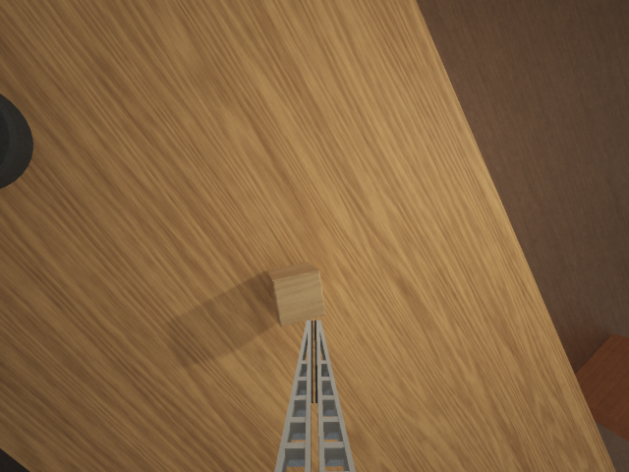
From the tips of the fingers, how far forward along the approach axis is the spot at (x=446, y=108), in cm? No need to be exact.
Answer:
25cm
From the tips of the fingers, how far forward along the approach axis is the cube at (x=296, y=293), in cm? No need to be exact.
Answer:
8cm
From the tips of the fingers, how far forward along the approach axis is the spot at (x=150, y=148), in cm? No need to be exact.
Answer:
14cm
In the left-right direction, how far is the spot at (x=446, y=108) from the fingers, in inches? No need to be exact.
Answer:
7in right
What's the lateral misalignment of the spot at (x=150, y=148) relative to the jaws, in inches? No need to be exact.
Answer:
6in left
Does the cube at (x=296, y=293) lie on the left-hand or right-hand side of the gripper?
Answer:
Left
